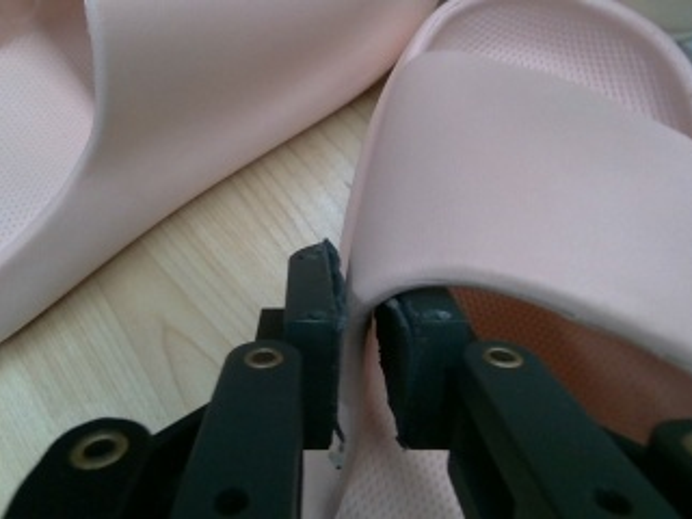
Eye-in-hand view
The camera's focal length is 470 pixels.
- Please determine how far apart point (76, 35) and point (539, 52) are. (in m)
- 0.159m.
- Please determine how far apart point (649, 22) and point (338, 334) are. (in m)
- 0.144m.
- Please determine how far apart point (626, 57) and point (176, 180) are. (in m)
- 0.142m.
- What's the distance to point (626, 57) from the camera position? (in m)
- 0.141m.
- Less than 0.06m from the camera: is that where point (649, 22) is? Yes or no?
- No.
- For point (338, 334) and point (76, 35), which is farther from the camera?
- Point (76, 35).
